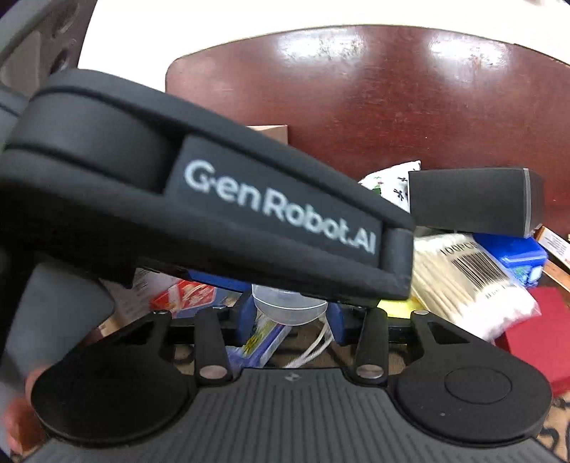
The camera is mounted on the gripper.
From this vantage point, how far off is pixel column 195, row 82, in cm? No need to be exact.
Answer: 35cm
From where this photo was taken, how far away is pixel column 500, row 118, in cm? No need to be exact.
Answer: 20cm
What depth does the camera see pixel column 302, row 343 at, in cm? No need to be exact.
Answer: 15cm
depth of pixel column 460, row 42
Measure in cm. No need to be exact.
Answer: 19cm
How far is pixel column 303, row 34 from where the picture was taken, in cm? No need to be exact.
Answer: 26cm
At what distance from the camera does pixel column 247, row 56 appear, in cm? No need to be exact.
Answer: 30cm
How far from the camera would you say pixel column 449, row 35 is, in cm? No need to be exact.
Answer: 19cm
